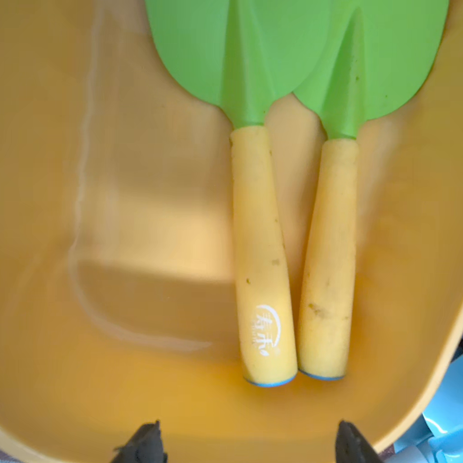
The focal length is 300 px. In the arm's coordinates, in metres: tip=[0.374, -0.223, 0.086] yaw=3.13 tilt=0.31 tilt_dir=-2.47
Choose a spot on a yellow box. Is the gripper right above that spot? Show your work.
Yellow box: pixel (73, 174)
Where the gripper would land: (216, 335)
Gap right in the image ≈ -0.057 m
Gap up in the image ≈ 0.075 m
Image right, in the arm's axes = (cos(yaw), sin(yaw)) = (cos(3.13), sin(3.13)) = (-1.000, 0.012)
Image up, in the arm's axes = (-sin(yaw), cos(yaw)) = (-0.012, -1.000)
Move = gap right · image right + gap up · image up = -0.057 · (-1.000, 0.012) + 0.075 · (-0.012, -1.000) = (0.056, -0.076) m
Target = tip + move = (0.374, -0.223) + (0.056, -0.076) = (0.430, -0.299) m
Distance to move = √(0.056² + (-0.076)²) = 0.094 m
Lined up (within 0.02 m)? 0.094 ≥ 0.02, so no
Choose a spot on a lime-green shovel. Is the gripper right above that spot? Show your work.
Lime-green shovel: pixel (370, 72)
Where the gripper would land: (216, 335)
Gap right in the image ≈ 0.071 m
Gap up in the image ≈ 0.116 m
Image right, in the arm's axes = (cos(yaw), sin(yaw)) = (cos(3.13), sin(3.13)) = (-1.000, 0.012)
Image up, in the arm's axes = (-sin(yaw), cos(yaw)) = (-0.012, -1.000)
Move = gap right · image right + gap up · image up = 0.071 · (-1.000, 0.012) + 0.116 · (-0.012, -1.000) = (-0.072, -0.115) m
Target = tip + move = (0.374, -0.223) + (-0.072, -0.115) = (0.302, -0.338) m
Distance to move = √((-0.072)² + (-0.115)²) = 0.136 m
Lined up (within 0.02 m)? 0.136 ≥ 0.02, so no
